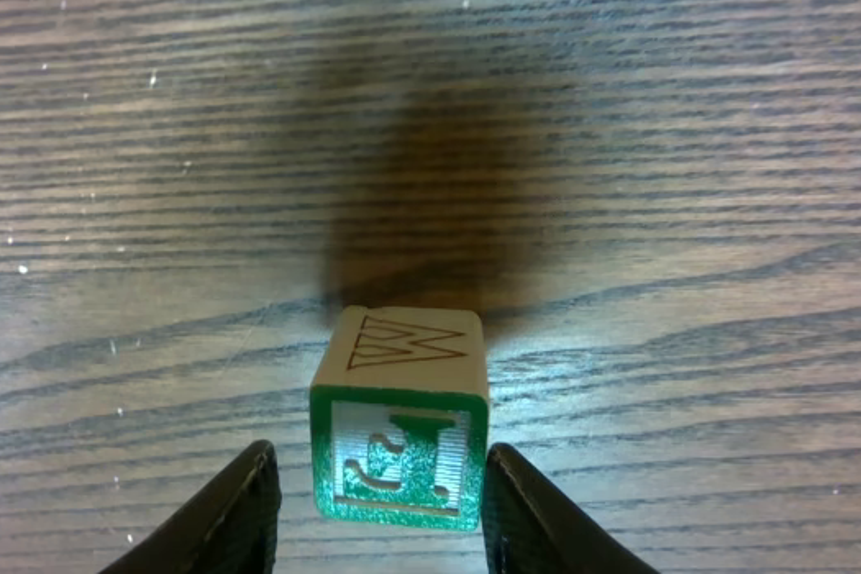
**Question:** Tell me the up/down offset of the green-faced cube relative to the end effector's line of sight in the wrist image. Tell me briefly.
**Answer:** 0.7 inches up in the wrist view.

